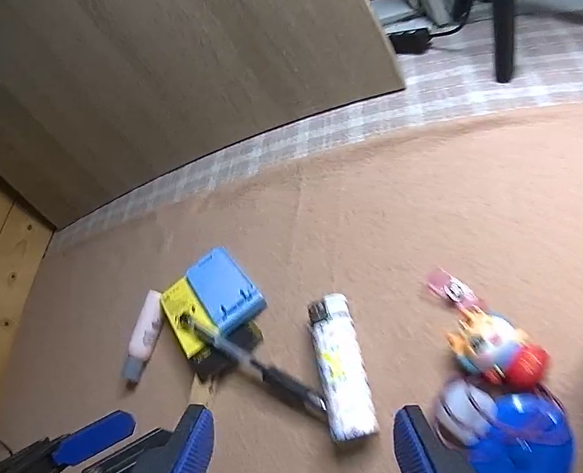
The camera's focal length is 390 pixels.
1. Checking: how far is the point at (509, 57) from the point at (185, 319), in meters?
Approximately 0.303 meters
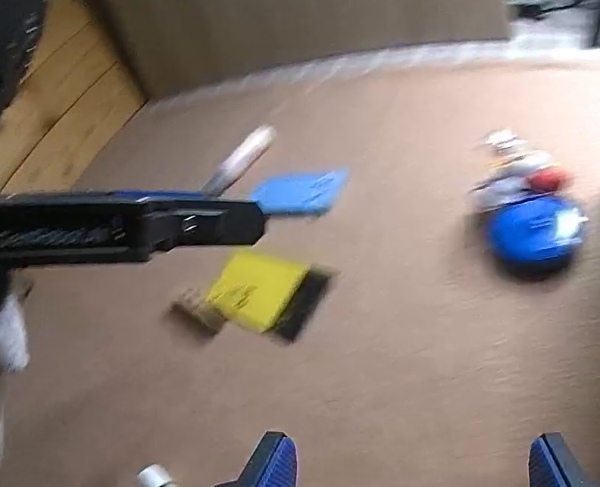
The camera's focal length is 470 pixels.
2. Checking: how far is the point at (71, 422) from the point at (139, 236), in meters?
Approximately 0.261 meters
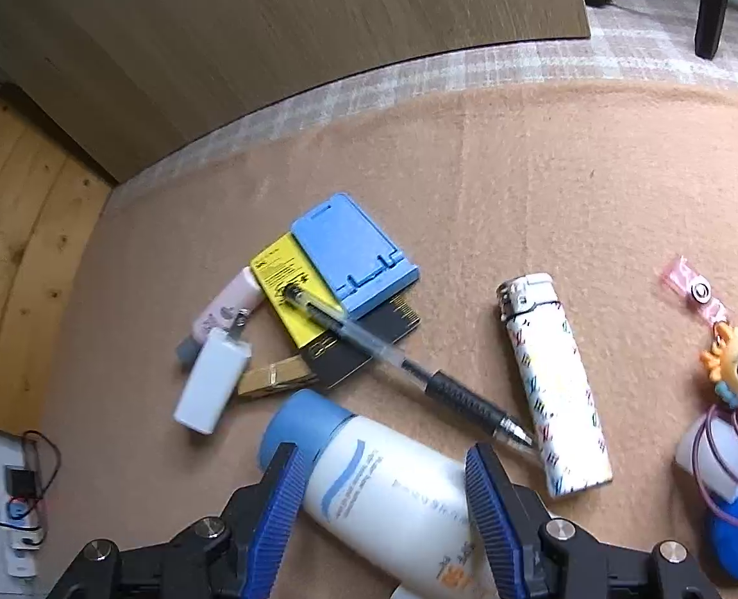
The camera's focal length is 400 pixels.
3. Checking: how far is the point at (325, 523) from the point at (356, 469), in meters?
Approximately 0.028 meters
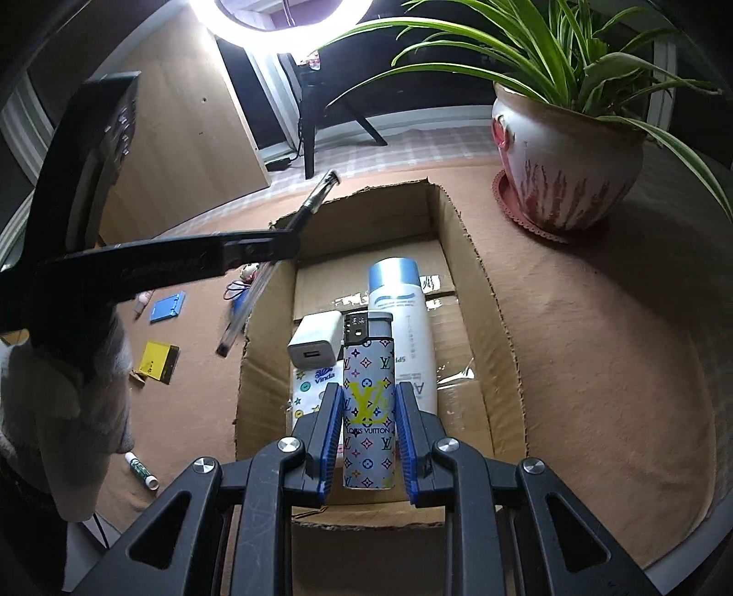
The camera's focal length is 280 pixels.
4. Checking: how far is the point at (532, 451) from the point at (208, 398), in meters?
Approximately 0.299 meters
